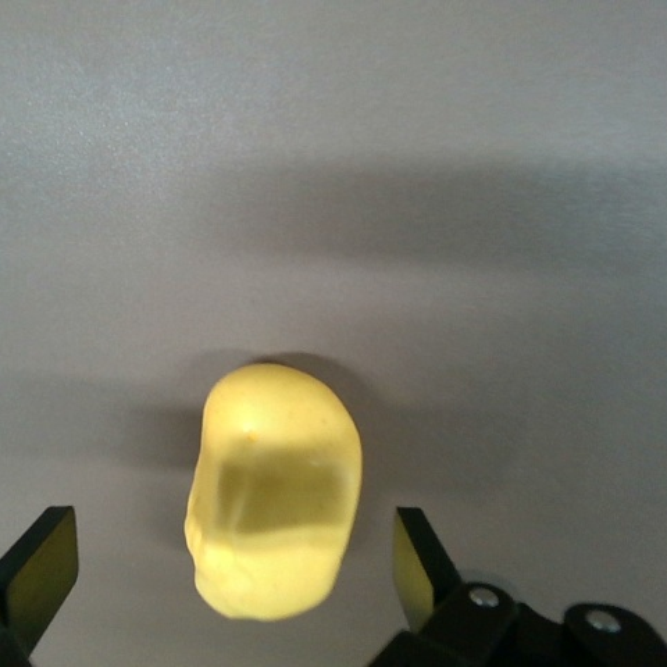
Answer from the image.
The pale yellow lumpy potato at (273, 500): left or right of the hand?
Right.
